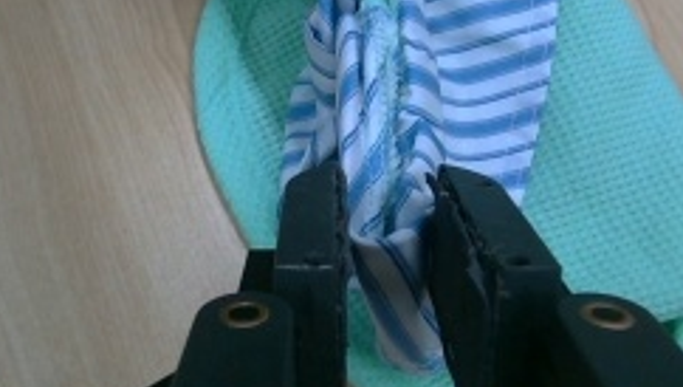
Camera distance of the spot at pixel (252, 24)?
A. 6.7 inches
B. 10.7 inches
A
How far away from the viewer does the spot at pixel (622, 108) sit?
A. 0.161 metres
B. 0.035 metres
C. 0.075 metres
A
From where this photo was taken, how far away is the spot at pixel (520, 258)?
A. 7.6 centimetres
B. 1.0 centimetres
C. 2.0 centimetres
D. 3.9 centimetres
A
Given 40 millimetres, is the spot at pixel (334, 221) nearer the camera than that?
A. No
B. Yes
A
